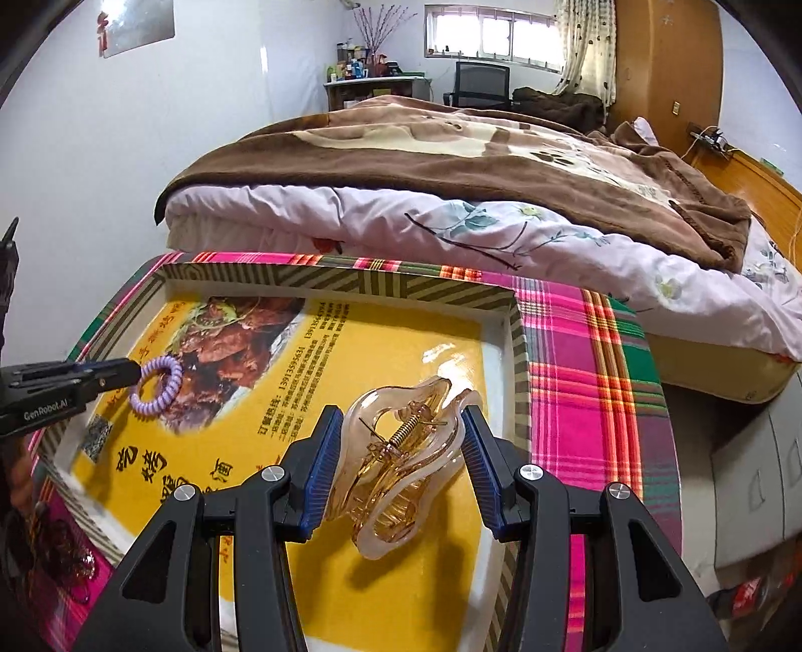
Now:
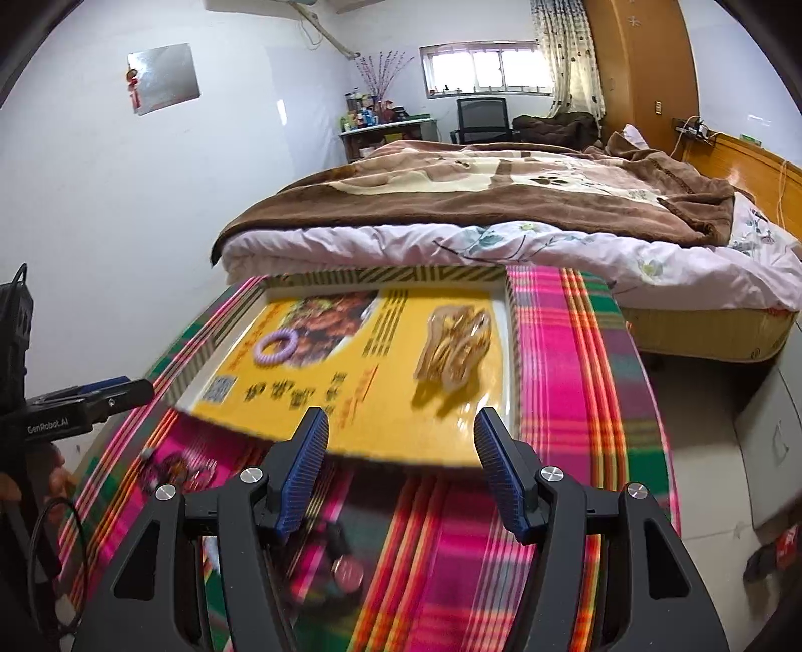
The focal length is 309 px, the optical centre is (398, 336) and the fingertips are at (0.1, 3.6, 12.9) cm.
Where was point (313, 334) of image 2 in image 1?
[201, 372]
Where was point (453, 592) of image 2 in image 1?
out of view
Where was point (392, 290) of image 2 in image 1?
[324, 303]
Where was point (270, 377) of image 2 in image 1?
[143, 440]
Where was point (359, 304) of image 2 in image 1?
[274, 321]
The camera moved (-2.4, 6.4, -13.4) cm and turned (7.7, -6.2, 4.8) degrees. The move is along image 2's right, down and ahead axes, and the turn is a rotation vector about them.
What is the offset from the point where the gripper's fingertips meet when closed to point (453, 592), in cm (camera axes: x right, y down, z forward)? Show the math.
Match in image 1: out of view, so can't triangulate
Depth ≈ 13.0 cm
Right of the camera ≈ 3.2 cm
Down from the camera ≈ 14.7 cm
From the fingertips = (right, down, depth) - fingertips = (3.2, 14.7, 13.0) - (0.1, 3.6, 12.9) = (3.1, 11.1, 0.1) cm
Between the fingers? no
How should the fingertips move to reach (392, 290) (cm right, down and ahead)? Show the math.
Match in image 1: (324, 303)
Lens distortion: small
Corrected for the turn = (324, 303) rotated by (-7.7, 6.2, -4.8) degrees = (358, 350)
Disparity in y = 350 - 290 = 60 px
Pixels from centre = 350 - 336 = 14 px
Depth = (focal length · move down - pixels from centre · move ahead) / disparity = (309 · 6.4 - 14 · (-13.4)) / 60 = (1977.6 - (-187.6)) / 60 = 2165.2 / 60 = 36.1 cm
Right of the camera = (x - centre x) · depth / focal length = (392 - 398) · 36.1 / 309 = -0.7 cm
Down from the camera = (y - centre y) · depth / focal length = (290 - 336) · 36.1 / 309 = -5.4 cm
From the fingertips = (right, down, depth) - fingertips = (-0.7, -5.4, 36.1) - (0.1, 3.6, 12.9) = (-0.8, -9.0, 23.2) cm
Between the fingers? no
